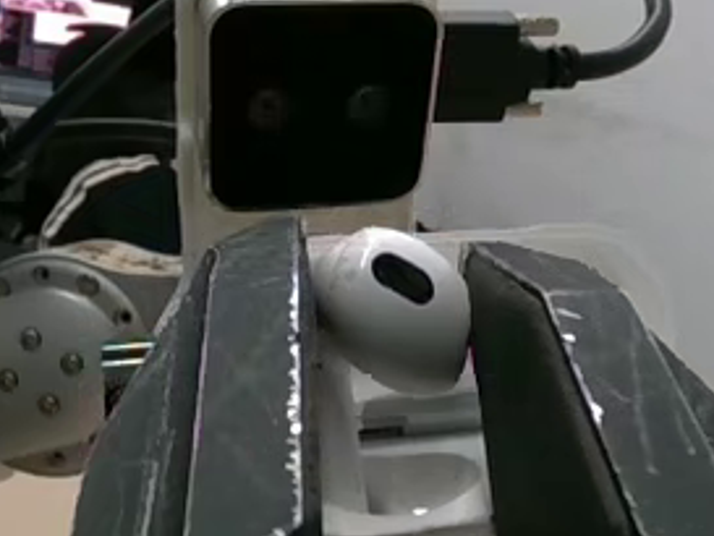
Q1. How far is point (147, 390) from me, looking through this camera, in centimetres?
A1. 7.1 centimetres

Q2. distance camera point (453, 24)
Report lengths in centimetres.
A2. 19.5 centimetres

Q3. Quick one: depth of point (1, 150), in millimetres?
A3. 249 millimetres

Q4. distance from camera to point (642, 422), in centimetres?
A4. 6.8 centimetres

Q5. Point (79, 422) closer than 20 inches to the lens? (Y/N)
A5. Y

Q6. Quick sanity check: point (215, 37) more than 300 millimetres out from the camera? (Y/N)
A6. N

